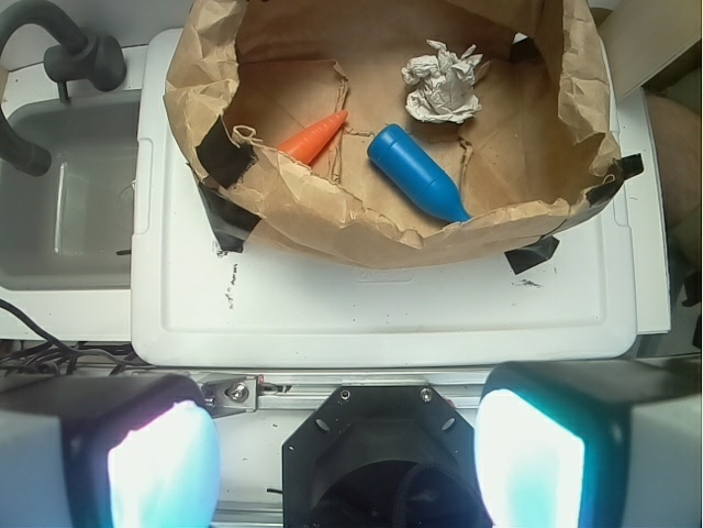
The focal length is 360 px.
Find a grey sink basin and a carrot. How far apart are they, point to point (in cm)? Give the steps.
Grey sink basin: pixel (67, 202), depth ≈ 34.4 cm
Carrot: pixel (312, 139), depth ≈ 28.1 cm
Gap in the image plane ≈ 25.0 cm
Depth gap = 34.4 − 28.1 = 6.3 cm
Distance = √(gap in the image plane² + depth gap²) = √(25.0² + 6.3²) = 25.8 cm
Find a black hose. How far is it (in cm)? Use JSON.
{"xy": [69, 45], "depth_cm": 27.8}
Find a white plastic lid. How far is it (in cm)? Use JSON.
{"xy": [374, 312], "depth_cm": 28.7}
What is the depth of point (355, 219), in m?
0.17
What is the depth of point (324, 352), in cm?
28.4
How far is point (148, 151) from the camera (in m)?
0.30
